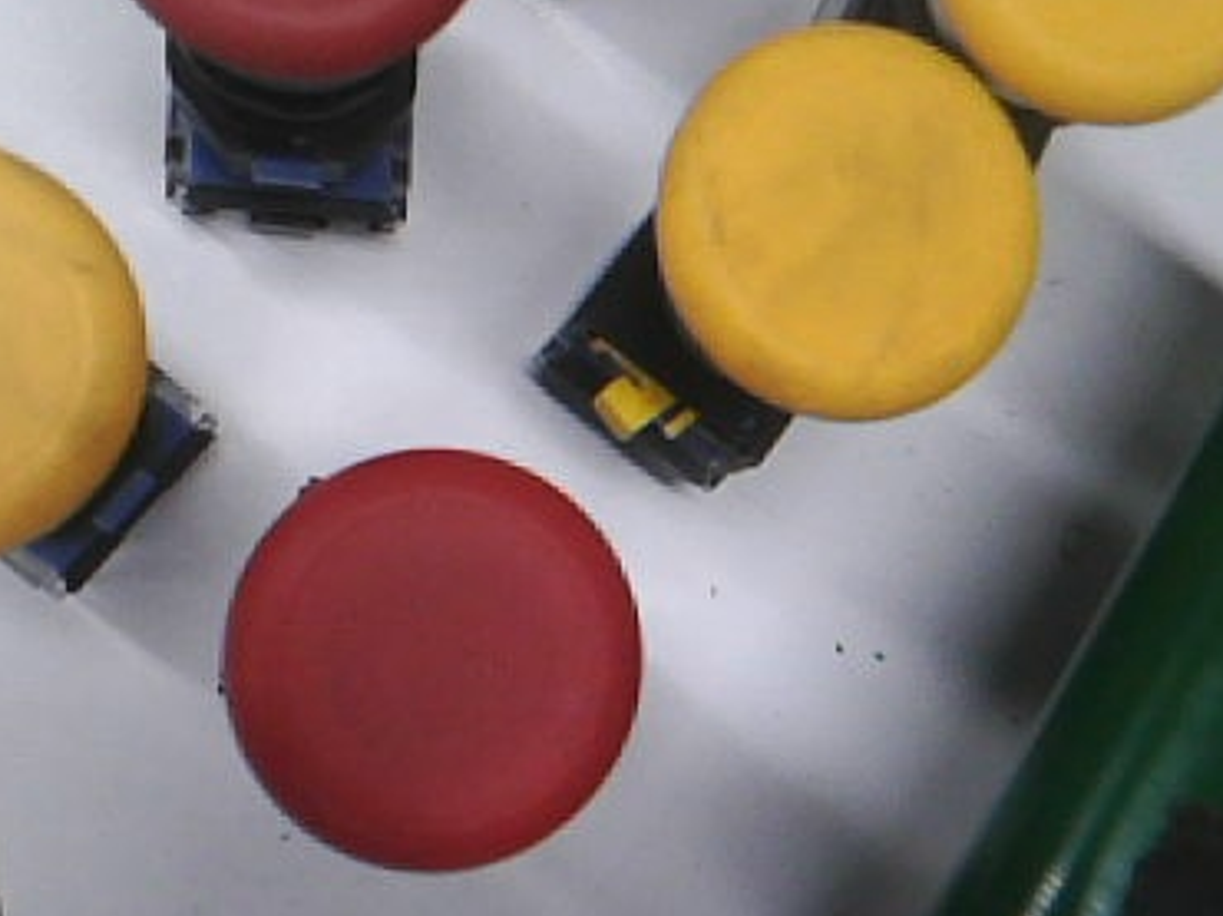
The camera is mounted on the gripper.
| the yellow button at (851,196) physical width (inches) | 1.5 |
| true width of the red button at (431,649) (inches) | 1.5 |
